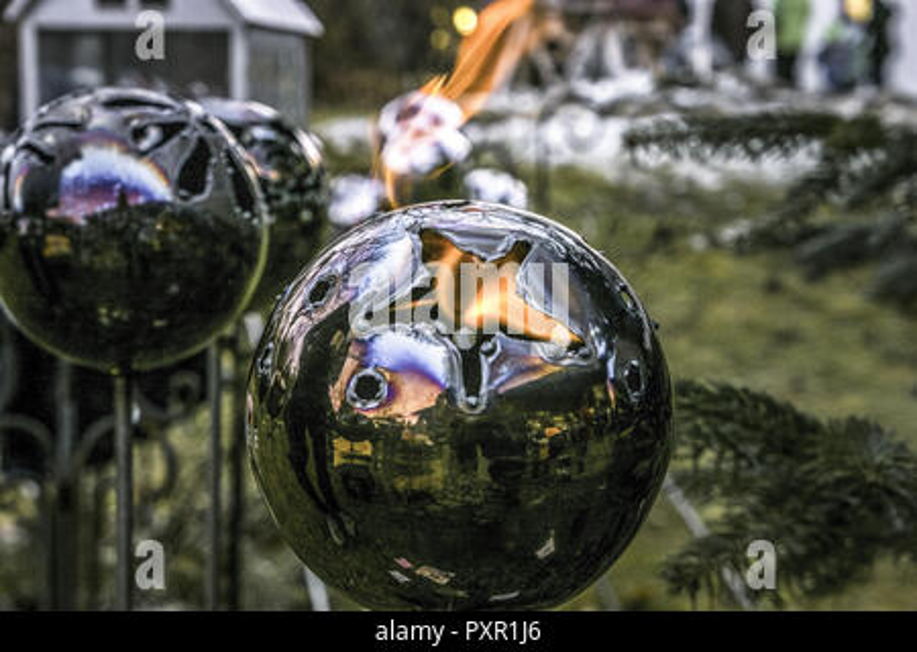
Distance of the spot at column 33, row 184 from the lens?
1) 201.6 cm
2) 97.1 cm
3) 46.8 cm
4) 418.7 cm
2)
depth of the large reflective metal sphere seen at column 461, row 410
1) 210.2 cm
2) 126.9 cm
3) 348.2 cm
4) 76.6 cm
4)
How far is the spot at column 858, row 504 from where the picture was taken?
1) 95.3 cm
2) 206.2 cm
1)
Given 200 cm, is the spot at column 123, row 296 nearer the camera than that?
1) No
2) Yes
2)
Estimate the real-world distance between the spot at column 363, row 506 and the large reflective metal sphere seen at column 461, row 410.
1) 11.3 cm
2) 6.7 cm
2)
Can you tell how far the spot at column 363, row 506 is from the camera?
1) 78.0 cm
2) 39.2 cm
1)
